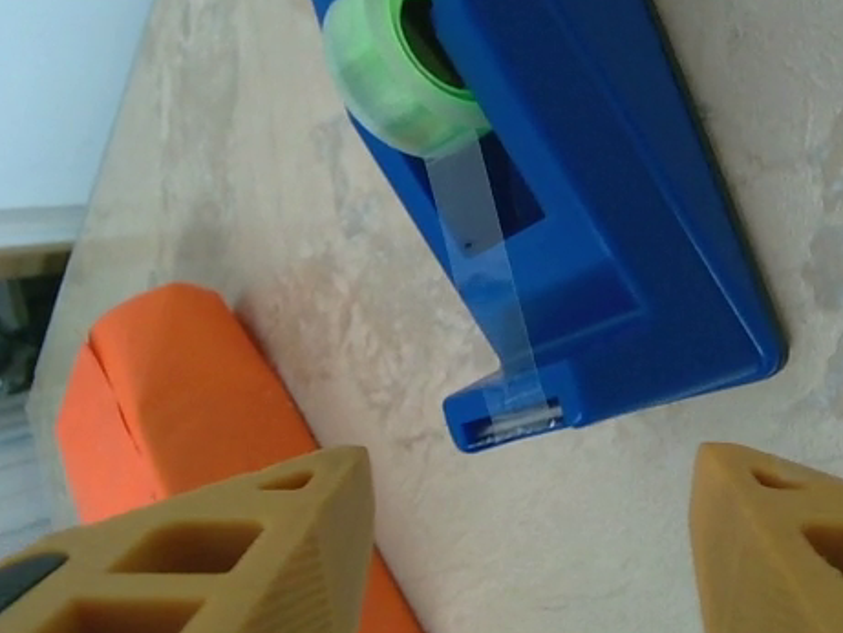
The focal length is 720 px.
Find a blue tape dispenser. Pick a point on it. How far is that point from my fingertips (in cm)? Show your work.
Where the fingertips would meet: pixel (535, 476), depth: about 9.4 cm
Blue tape dispenser: pixel (571, 57), depth: about 16.1 cm
Forward = object depth - fingertip depth = 16.1 - 9.4 = 6.7 cm
Right of the fingertips: about 0.9 cm
Down from the fingertips: about -6.9 cm
Distance = sqrt(forward^2 + right^2 + down^2) = sqrt(6.7^2 + 0.9^2 + (-6.9)^2) = 9.7 cm
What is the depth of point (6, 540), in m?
0.781
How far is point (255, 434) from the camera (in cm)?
32.7
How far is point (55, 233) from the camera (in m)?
0.681
